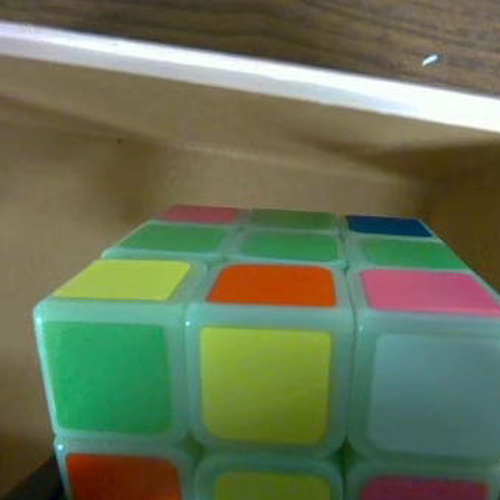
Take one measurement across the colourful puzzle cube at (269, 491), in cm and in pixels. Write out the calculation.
Real size ≈ 1.9 cm
Edge pixels: (196, 491), (341, 491)
Apparent size = 341 - 196 = 145 px
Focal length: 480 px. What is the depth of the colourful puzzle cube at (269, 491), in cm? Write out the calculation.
Depth = focal length * real size / apparent size = 480 * 1.9 / 145 = 6.3 cm
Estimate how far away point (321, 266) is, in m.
0.068
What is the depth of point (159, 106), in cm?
11.0
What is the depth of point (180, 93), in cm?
9.1
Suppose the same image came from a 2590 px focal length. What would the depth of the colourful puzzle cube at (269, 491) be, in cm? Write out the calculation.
Depth = focal length * real size / apparent size = 2590 * 1.9 / 145 = 33.9 cm
